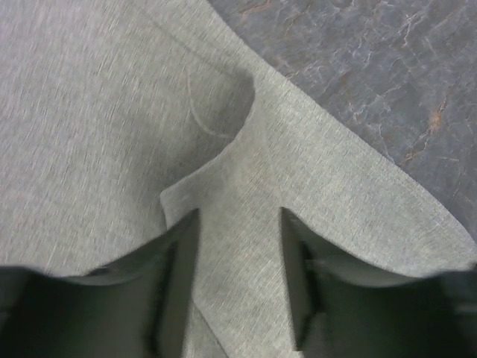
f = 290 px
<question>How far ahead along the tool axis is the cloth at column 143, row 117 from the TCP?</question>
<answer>approx. 67 millimeters</answer>
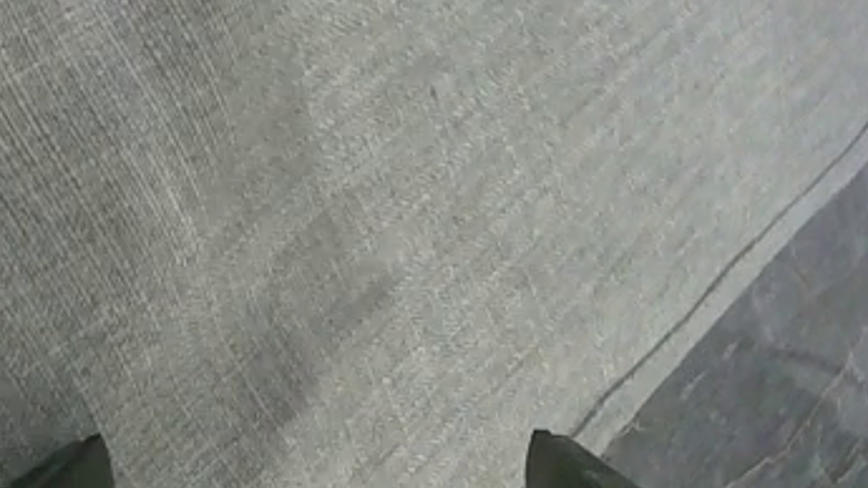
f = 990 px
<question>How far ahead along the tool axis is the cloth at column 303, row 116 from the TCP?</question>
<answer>approx. 56 millimeters</answer>
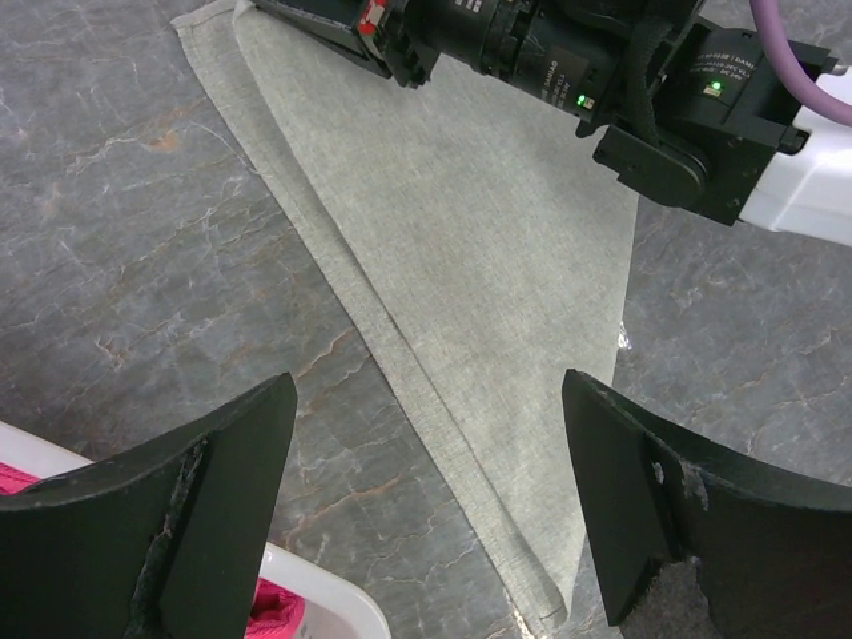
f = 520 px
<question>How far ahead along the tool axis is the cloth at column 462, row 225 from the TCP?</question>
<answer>approx. 212 millimeters</answer>
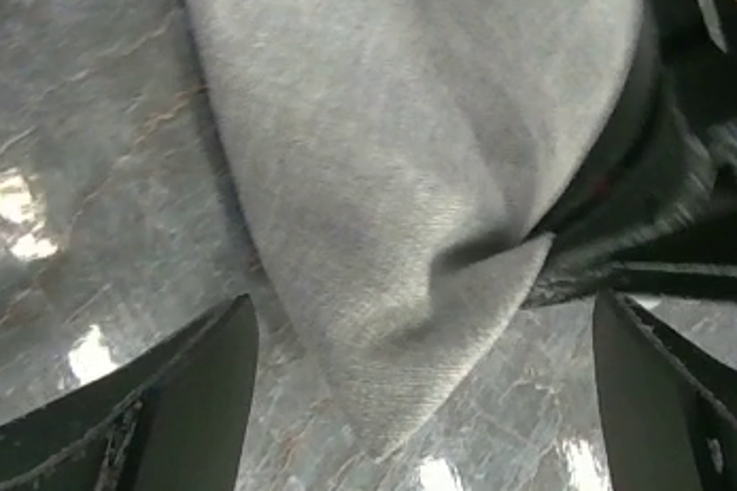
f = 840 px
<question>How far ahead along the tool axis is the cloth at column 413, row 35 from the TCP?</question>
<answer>approx. 124 millimeters</answer>
